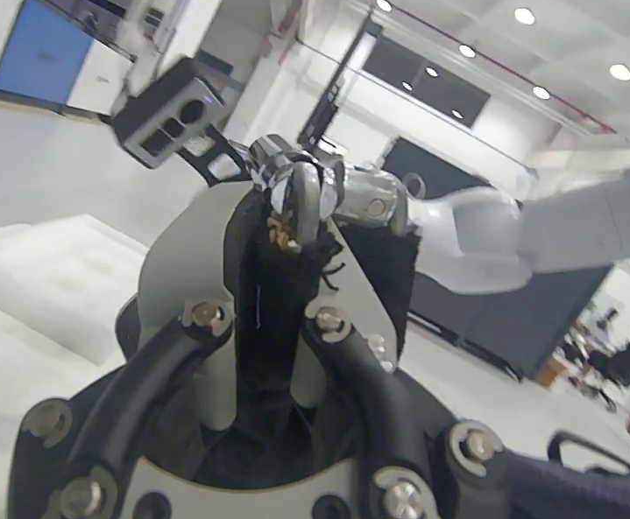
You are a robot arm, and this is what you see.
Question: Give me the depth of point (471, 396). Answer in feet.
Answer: 11.4

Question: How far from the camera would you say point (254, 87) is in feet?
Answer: 25.1

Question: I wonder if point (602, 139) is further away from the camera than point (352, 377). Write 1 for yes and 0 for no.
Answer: 1

